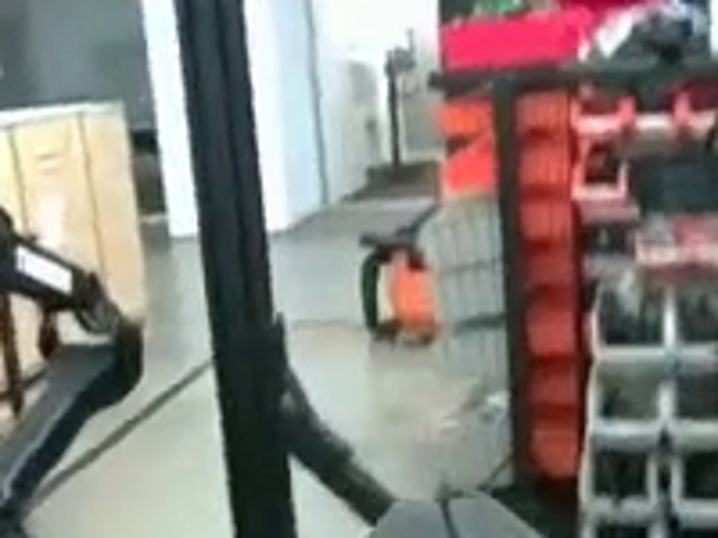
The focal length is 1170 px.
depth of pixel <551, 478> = 114in
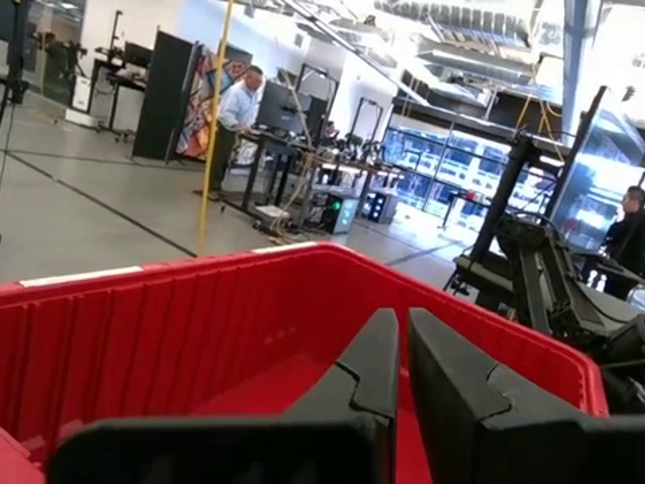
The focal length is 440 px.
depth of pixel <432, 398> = 3in
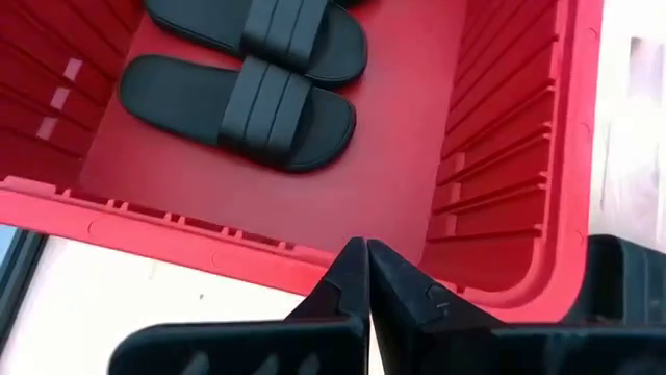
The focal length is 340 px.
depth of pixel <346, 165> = 15in
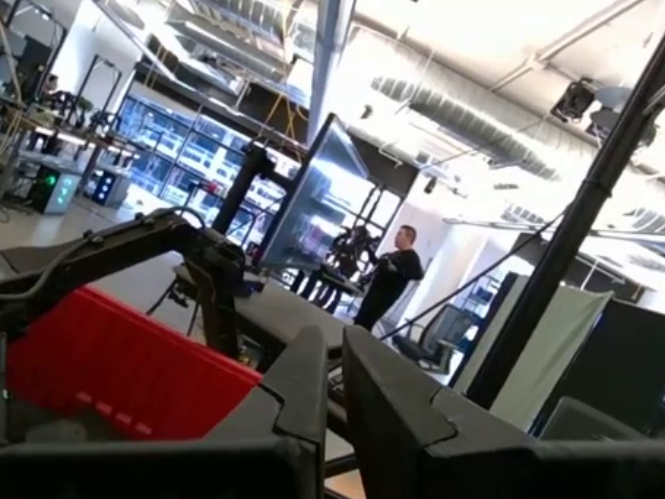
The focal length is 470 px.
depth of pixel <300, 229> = 56in
